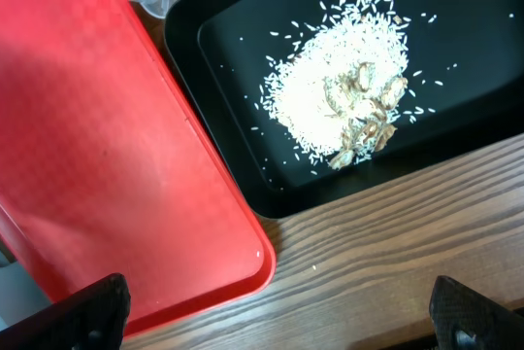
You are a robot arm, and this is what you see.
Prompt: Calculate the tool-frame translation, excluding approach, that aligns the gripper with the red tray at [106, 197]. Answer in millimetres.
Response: left by 190mm; down by 94mm

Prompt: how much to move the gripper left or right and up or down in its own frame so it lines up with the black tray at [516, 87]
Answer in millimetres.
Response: right by 183mm; up by 32mm

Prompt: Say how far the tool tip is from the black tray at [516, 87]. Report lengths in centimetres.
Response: 25.7cm

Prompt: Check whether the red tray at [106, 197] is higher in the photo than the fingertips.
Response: yes

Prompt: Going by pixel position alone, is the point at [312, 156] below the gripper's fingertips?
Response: no

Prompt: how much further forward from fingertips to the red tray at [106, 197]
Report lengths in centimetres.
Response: 22.6cm

